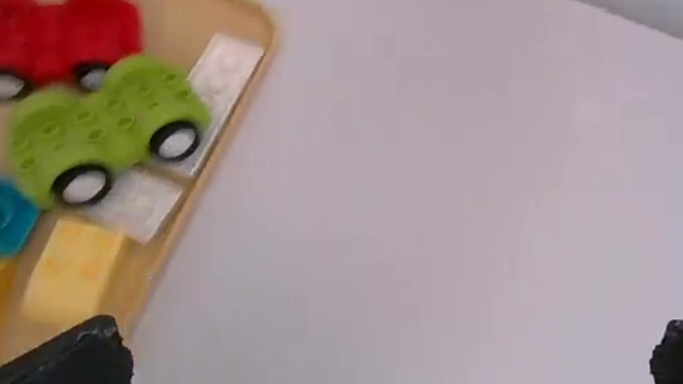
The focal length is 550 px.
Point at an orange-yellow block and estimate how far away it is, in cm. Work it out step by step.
Position in the image: (73, 271)
Endpoints: (54, 323), (90, 223)
Size in pixels = sqrt((90 - 54)**2 + (323 - 223)**2) = 106 px
True size ~ 4.7 cm
Distance = focal length * true size / size in pixels = 550 * 4.7 / 106 = 24.4 cm
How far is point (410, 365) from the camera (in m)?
0.283
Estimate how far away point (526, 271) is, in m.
0.322
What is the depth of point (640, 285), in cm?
33.2
